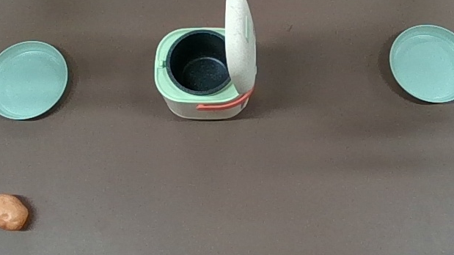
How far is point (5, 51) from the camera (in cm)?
117.0
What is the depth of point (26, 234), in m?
1.032
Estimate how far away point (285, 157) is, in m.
1.079
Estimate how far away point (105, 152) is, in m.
1.100
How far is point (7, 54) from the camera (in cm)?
117.3
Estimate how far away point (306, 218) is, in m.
1.034
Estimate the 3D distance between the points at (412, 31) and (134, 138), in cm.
70.7
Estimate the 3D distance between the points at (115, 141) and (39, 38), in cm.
32.9
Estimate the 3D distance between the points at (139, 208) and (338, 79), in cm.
54.3
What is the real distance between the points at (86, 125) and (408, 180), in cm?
73.7
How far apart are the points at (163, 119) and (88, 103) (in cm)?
18.4
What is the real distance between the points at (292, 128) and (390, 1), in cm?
42.5
